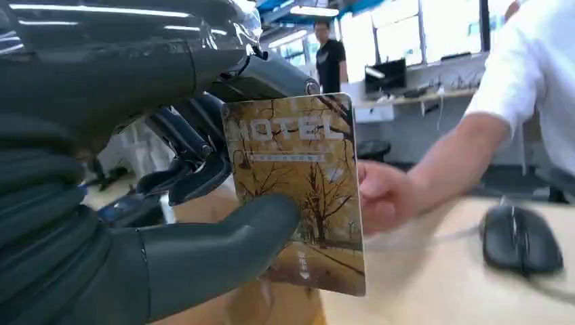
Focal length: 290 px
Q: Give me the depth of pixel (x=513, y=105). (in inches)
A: 17.0
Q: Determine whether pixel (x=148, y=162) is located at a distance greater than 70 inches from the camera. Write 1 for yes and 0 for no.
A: 0
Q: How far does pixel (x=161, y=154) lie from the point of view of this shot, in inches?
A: 37.8
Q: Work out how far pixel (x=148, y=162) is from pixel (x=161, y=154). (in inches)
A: 3.2
